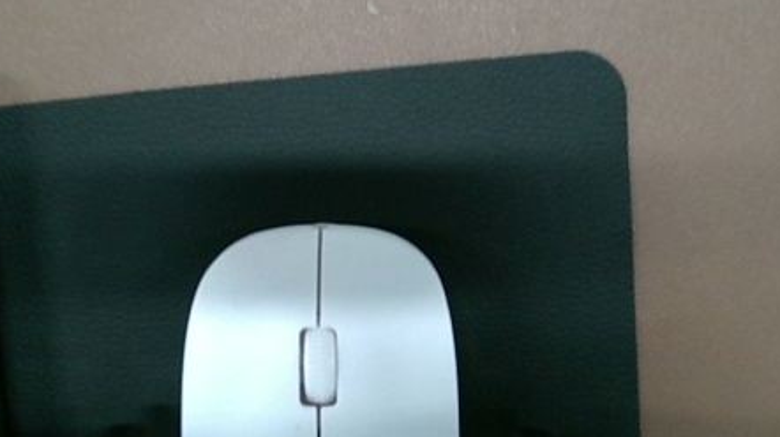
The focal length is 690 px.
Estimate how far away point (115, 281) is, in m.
0.155
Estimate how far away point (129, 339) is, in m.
0.156
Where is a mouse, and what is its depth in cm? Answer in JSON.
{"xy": [322, 430], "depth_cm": 13.5}
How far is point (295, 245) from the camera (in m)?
0.144
